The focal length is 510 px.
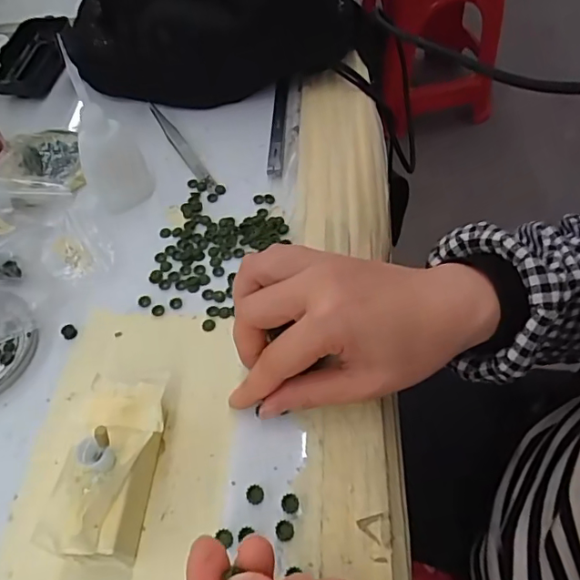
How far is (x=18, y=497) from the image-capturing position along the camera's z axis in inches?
10.74

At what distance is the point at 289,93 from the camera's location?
446mm

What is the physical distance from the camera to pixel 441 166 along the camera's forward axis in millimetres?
1483

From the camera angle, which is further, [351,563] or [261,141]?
[261,141]

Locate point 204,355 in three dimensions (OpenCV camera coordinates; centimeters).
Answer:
(-5.2, 4.0, 31.3)

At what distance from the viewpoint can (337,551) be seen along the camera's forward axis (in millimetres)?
251

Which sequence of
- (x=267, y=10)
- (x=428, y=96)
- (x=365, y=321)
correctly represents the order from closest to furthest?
(x=365, y=321) < (x=267, y=10) < (x=428, y=96)

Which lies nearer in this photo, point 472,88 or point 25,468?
point 25,468

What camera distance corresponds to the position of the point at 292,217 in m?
0.366

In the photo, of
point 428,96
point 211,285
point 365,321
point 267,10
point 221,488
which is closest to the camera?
point 365,321

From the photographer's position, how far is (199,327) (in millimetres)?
325

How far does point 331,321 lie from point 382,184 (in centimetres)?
19.3

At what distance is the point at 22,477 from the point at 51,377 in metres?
0.058

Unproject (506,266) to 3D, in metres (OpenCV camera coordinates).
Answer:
(0.123, -0.014, 0.291)

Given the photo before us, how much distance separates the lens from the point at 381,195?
1.300ft

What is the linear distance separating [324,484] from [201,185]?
0.777ft

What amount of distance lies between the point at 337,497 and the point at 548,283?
0.155m

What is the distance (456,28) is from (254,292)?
1701 mm

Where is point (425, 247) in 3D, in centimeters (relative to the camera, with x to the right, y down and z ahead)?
(36.0, -11.5, 135.3)

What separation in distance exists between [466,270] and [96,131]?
9.95 inches

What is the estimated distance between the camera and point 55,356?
31.7cm

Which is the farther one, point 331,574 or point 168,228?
point 168,228

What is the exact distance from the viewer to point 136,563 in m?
0.252
